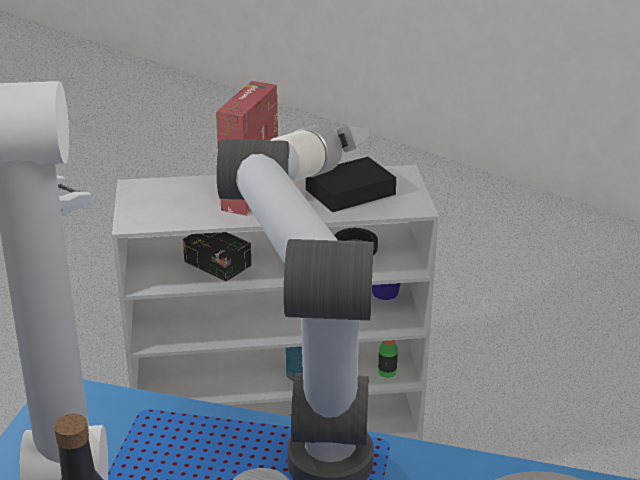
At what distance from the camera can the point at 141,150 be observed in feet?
13.749

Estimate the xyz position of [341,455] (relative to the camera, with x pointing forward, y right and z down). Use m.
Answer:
(1.299, 0.027, 0.269)

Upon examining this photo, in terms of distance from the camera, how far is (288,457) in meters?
1.317

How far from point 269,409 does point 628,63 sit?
178.9 cm

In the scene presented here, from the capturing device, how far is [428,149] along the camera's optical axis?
13.721 feet

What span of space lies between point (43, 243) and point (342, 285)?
0.306 metres

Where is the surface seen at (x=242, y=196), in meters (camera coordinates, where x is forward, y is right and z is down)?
(1.433, -0.107, -0.060)

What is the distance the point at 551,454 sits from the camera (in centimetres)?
268.5

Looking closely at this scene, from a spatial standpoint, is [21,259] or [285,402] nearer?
[21,259]

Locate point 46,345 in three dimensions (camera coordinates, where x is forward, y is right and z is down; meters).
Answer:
(1.020, -0.268, 0.104)

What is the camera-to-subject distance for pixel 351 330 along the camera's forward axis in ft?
3.790

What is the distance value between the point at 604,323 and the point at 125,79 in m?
2.617

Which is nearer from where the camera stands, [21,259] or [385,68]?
[21,259]

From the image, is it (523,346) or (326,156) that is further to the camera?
(523,346)

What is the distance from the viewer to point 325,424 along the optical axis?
1259 mm

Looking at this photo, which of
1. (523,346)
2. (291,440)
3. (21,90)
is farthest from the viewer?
(523,346)

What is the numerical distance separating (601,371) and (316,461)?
1.867 metres

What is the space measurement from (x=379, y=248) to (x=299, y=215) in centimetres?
116.5

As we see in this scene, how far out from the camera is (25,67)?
16.234 ft

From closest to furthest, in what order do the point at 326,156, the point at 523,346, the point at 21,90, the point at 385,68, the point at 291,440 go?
the point at 21,90 < the point at 291,440 < the point at 326,156 < the point at 523,346 < the point at 385,68

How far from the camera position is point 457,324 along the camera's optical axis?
317.4cm

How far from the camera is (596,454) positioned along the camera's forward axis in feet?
8.811

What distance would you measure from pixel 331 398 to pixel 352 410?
0.042 m
